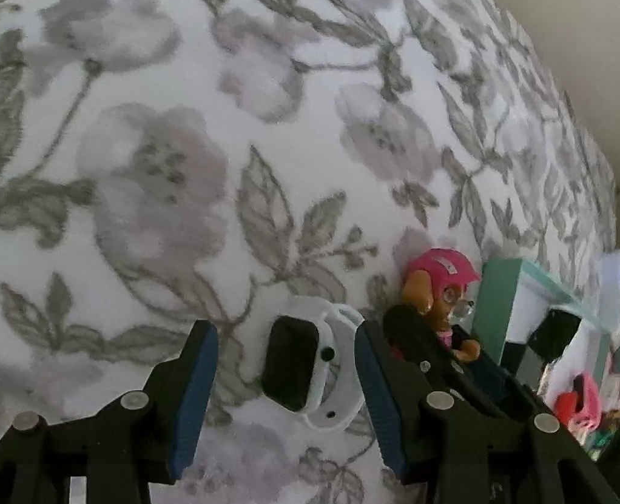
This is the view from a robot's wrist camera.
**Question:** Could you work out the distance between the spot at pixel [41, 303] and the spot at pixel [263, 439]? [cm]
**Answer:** Around 11.2 cm.

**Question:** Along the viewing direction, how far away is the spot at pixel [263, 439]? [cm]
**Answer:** 15.5 cm or so.

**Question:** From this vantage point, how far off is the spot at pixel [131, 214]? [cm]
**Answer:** About 13.3 cm from the camera.

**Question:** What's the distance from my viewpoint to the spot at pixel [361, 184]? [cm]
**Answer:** 18.9 cm from the camera.

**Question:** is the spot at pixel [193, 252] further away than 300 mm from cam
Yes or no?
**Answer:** no

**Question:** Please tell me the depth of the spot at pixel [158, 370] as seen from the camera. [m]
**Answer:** About 0.090 m.

